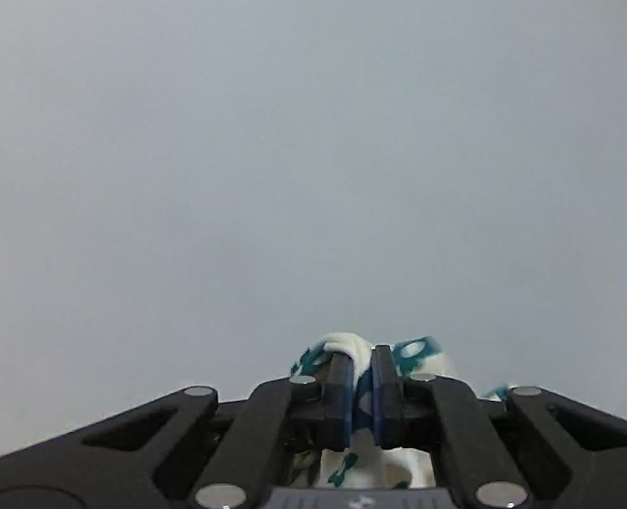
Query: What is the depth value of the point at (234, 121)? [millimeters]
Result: The camera is 601 mm from the point at (234, 121).
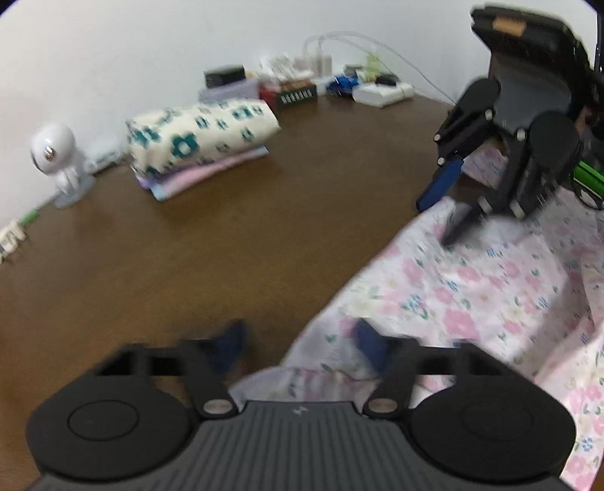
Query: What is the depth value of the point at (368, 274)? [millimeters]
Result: The camera is 186 mm from the point at (368, 274).
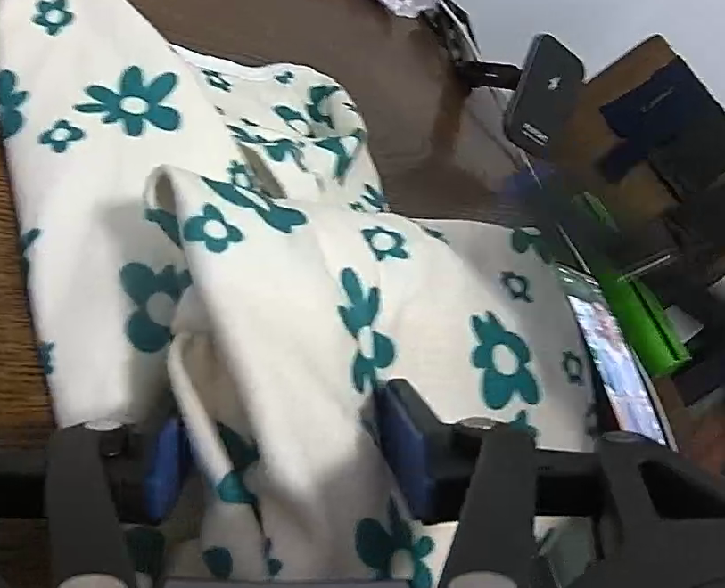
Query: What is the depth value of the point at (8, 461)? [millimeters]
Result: The camera is 90 mm from the point at (8, 461).
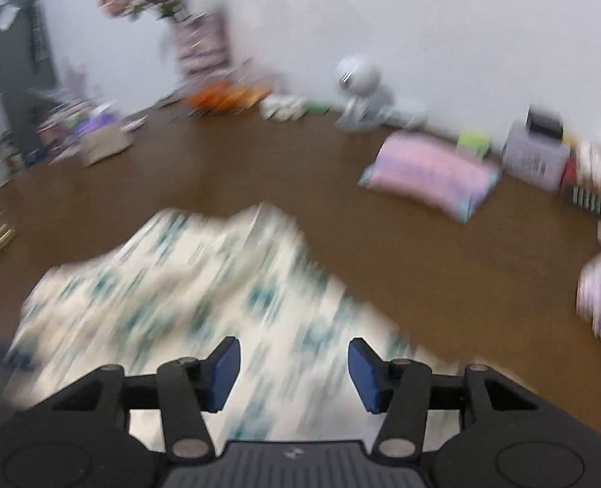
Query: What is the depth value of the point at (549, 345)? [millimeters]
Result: The camera is 218 mm from the point at (549, 345).
